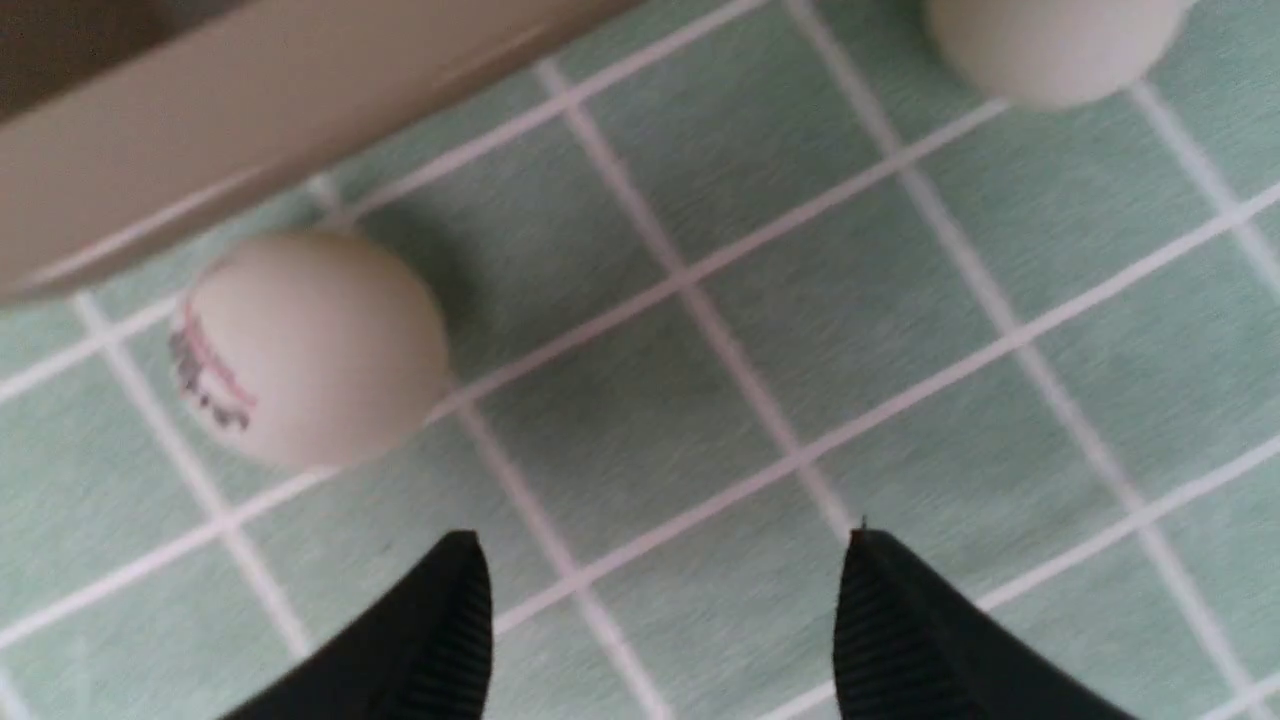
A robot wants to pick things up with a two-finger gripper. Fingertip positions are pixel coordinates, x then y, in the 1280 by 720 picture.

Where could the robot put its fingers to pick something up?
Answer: [[259, 524], [374, 178]]

